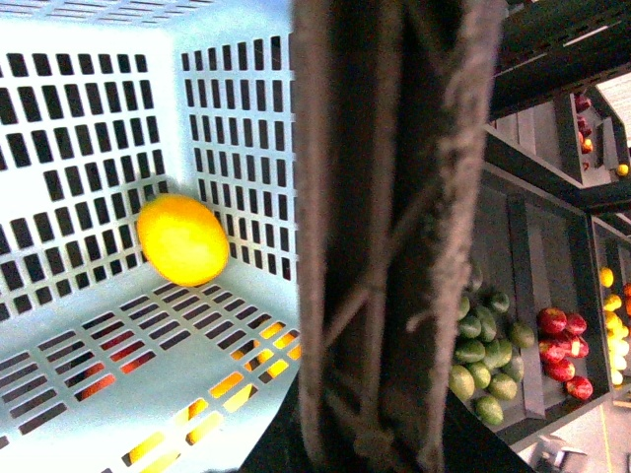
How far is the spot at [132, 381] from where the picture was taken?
around 23.4 centimetres
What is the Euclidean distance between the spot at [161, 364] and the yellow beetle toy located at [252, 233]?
I can't see the yellow beetle toy here.
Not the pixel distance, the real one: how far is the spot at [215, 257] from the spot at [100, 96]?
around 13.8 centimetres
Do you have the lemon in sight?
yes
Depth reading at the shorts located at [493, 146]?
I don't see any shorts in this image.
